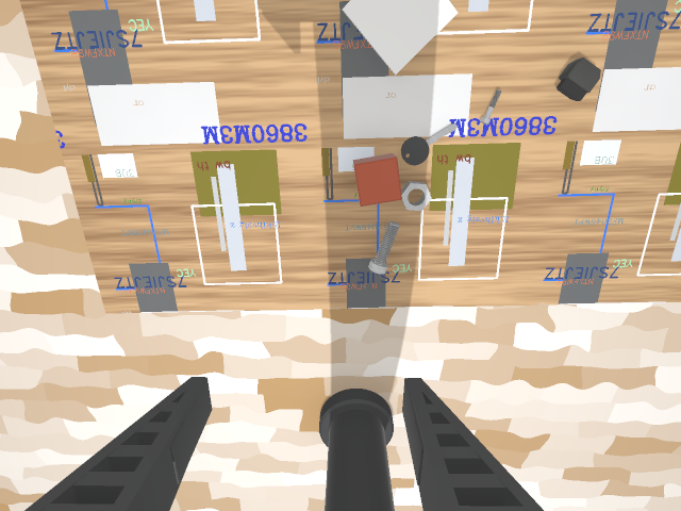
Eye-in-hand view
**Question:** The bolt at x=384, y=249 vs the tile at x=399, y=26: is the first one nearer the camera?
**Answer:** Nope.

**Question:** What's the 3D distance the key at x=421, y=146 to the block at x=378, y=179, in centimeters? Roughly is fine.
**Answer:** 6cm.

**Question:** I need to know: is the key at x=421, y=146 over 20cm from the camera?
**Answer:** Yep.

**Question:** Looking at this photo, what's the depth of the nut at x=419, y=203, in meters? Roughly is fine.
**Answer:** 0.36m.

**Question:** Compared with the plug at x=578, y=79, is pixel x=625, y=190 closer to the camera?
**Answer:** Nope.

